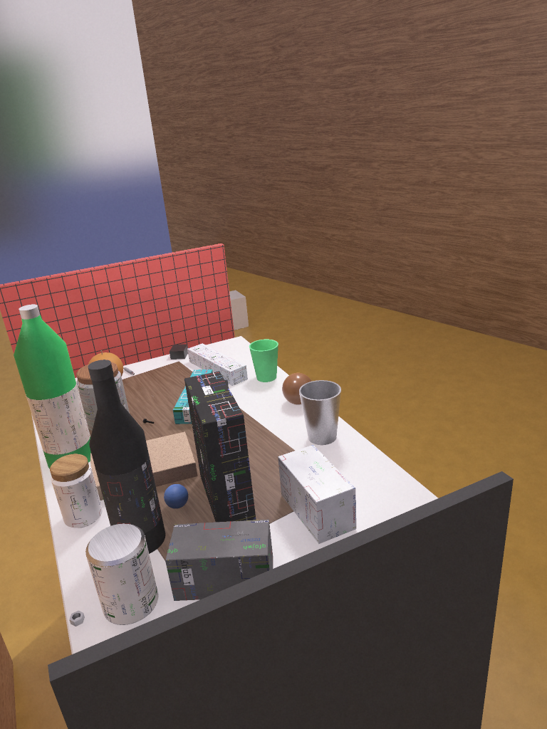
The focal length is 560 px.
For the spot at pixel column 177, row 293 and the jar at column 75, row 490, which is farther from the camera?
the spot at pixel column 177, row 293
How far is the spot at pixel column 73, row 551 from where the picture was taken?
853 mm
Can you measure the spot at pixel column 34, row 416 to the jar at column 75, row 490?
212 mm
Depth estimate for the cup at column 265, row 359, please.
1277 mm
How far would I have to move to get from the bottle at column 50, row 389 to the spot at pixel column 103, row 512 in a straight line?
233 mm
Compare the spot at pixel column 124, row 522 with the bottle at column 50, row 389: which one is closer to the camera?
the spot at pixel column 124, row 522
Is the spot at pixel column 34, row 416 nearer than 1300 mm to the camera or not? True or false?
true
